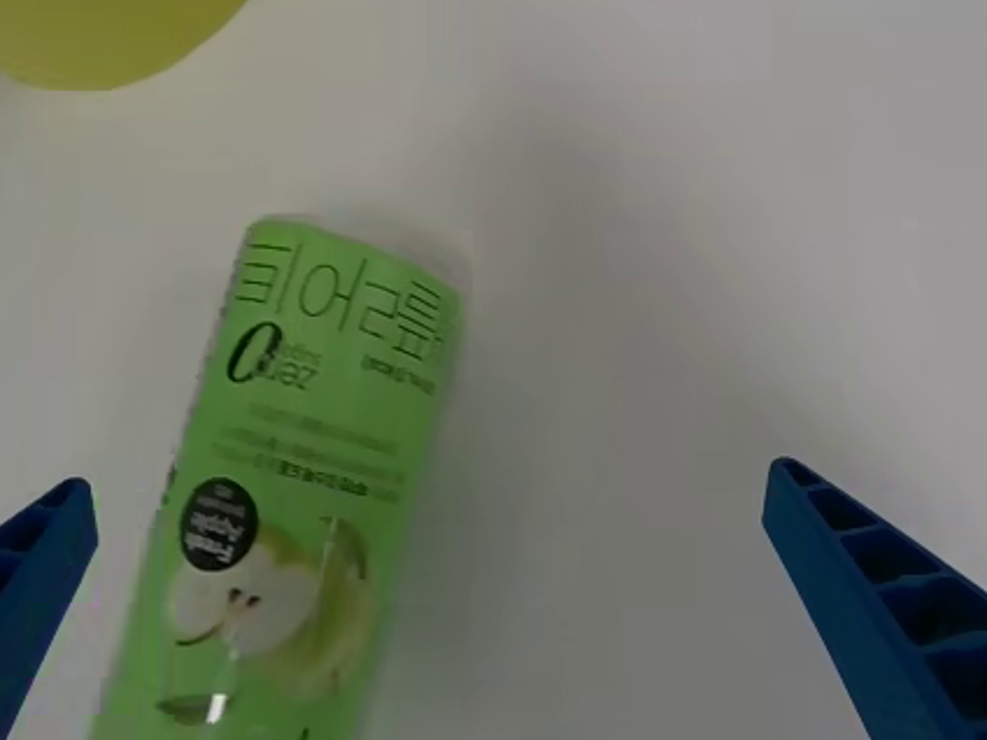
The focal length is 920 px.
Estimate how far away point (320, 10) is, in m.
0.332
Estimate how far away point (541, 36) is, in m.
0.302
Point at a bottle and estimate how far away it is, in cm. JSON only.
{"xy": [224, 734], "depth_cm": 20.4}
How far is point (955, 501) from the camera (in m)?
0.227
